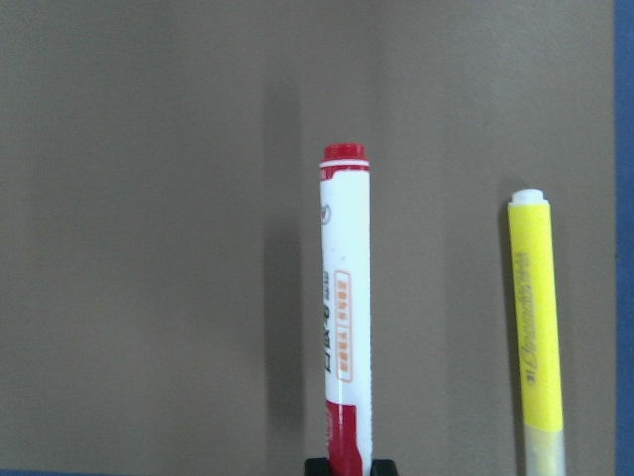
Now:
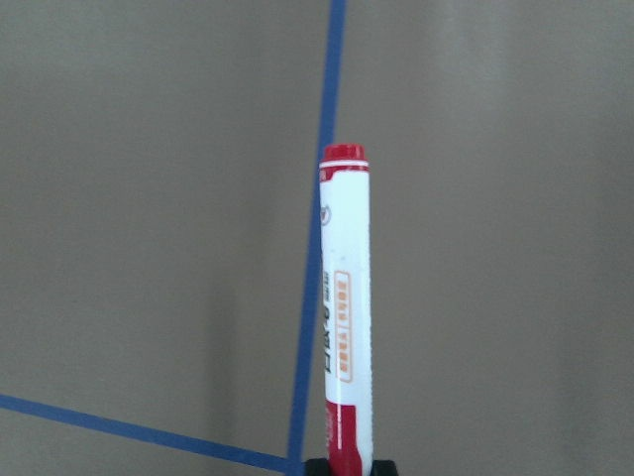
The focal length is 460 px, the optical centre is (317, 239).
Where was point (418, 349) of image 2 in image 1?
out of view
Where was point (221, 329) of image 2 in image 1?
out of view
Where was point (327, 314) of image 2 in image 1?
moved
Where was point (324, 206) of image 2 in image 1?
moved
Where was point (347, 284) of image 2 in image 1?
moved
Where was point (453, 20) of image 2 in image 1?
out of view
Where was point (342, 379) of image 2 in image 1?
moved
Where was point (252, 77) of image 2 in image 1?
out of view
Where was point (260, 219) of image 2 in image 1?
out of view
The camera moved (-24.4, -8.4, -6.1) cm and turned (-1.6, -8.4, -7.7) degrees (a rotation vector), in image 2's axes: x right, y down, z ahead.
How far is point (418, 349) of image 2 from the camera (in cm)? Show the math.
Same point in image 1: out of view, so can't triangulate
Depth ≈ 28.4 cm
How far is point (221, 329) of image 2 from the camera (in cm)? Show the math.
Same point in image 1: out of view, so can't triangulate
Depth ≈ 30.3 cm
